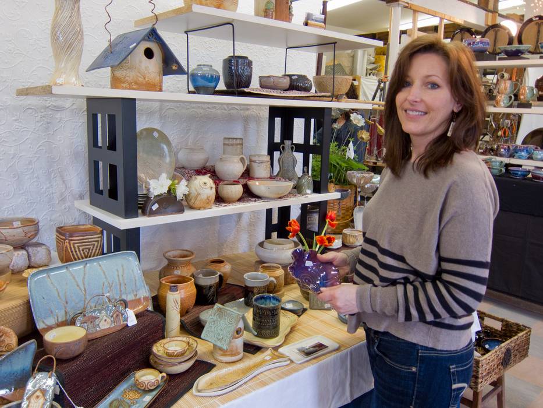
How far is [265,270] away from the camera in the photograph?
1824 mm

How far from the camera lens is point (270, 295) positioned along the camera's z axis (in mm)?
1535

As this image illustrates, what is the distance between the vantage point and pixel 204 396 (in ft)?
3.82

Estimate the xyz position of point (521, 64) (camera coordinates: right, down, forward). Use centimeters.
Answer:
(183, -102, 338)

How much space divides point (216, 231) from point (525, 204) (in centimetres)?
216

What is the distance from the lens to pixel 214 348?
137 cm

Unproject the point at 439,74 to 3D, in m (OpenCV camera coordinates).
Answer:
(0.39, -0.30, 1.08)

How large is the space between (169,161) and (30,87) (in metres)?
0.52

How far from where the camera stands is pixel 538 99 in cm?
361

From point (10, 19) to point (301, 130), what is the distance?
4.85 feet

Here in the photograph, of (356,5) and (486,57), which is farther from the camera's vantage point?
(356,5)

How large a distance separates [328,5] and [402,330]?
612cm

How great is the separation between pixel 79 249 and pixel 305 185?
992 millimetres

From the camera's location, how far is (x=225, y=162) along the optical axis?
6.07 ft

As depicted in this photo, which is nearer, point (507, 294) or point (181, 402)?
point (181, 402)

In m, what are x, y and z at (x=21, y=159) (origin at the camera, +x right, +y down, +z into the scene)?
(-0.91, -0.16, 1.67)

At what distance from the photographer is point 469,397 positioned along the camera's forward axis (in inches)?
86.1

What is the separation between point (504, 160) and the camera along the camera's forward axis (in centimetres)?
354

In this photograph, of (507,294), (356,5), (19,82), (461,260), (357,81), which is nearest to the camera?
(461,260)

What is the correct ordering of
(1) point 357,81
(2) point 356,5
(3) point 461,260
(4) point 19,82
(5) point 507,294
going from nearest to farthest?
(3) point 461,260, (4) point 19,82, (5) point 507,294, (1) point 357,81, (2) point 356,5

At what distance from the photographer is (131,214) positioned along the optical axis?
148cm

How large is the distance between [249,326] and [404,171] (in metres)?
0.72

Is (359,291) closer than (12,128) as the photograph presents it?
Yes
